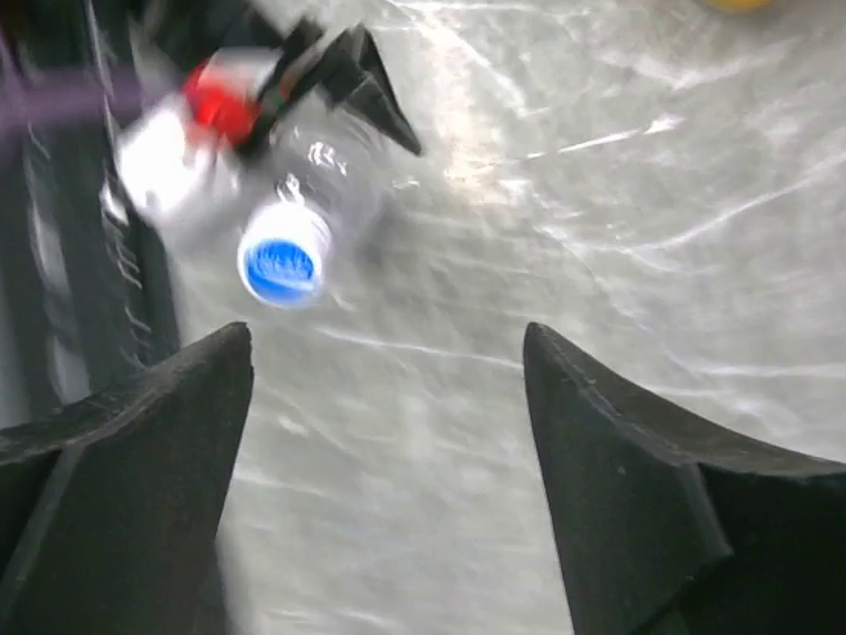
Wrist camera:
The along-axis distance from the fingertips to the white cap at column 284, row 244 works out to 55mm.
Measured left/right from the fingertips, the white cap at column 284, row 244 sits 37mm to the left.
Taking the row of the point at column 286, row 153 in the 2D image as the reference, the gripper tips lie below it.
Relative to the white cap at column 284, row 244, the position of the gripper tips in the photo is lower.
